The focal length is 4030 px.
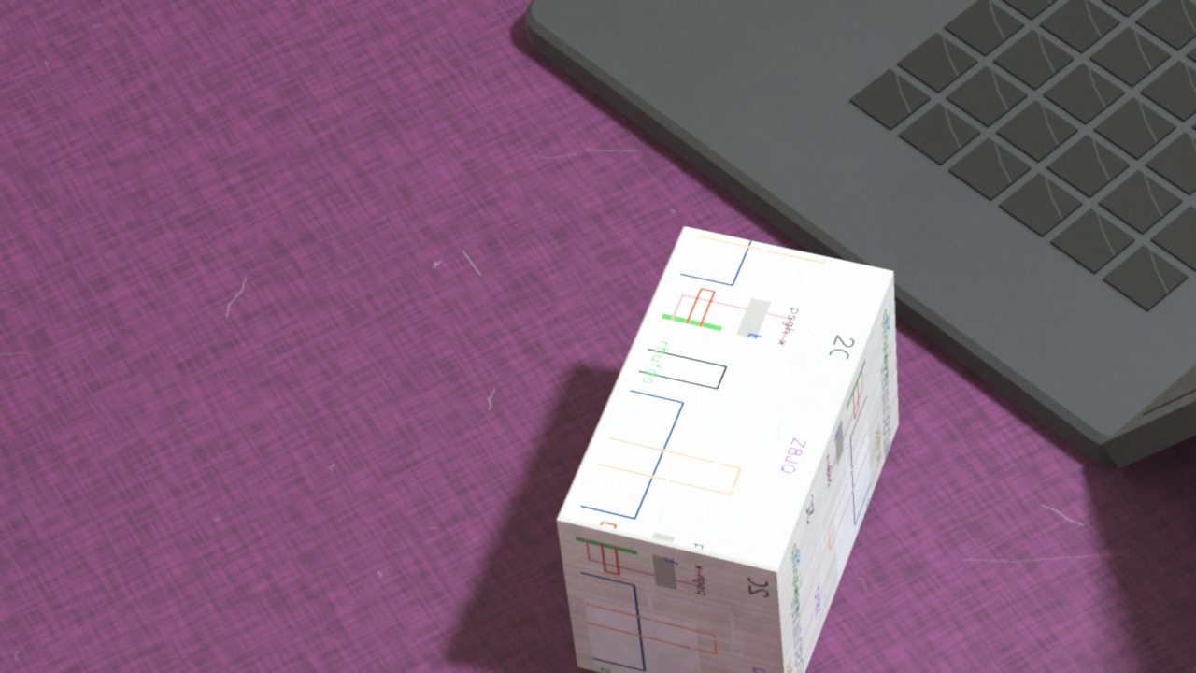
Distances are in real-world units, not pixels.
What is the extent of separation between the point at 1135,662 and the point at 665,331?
0.14 meters

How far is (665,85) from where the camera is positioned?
1136mm

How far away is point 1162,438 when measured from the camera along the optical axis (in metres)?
1.02

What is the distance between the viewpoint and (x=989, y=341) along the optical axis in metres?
1.07

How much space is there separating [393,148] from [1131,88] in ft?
0.68

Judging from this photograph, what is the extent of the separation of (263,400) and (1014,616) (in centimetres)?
21.3

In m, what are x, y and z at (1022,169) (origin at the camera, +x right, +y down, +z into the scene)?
(0.116, -0.046, 1.104)

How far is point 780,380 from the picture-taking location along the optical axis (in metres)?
1.00

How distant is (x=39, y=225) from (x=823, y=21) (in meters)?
0.23

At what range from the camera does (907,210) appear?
1100 millimetres

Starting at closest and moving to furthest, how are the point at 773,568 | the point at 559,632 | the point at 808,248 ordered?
the point at 773,568 → the point at 559,632 → the point at 808,248

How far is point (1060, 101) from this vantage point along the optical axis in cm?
111.9

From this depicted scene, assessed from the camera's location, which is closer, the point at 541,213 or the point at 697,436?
the point at 697,436

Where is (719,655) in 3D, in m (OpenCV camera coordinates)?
(0.030, 0.079, 1.000)

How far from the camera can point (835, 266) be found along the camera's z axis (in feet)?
3.35

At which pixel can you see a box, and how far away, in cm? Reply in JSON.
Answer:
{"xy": [732, 462], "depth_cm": 98.4}

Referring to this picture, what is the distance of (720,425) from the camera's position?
99.1cm

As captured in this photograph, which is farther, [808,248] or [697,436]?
[808,248]
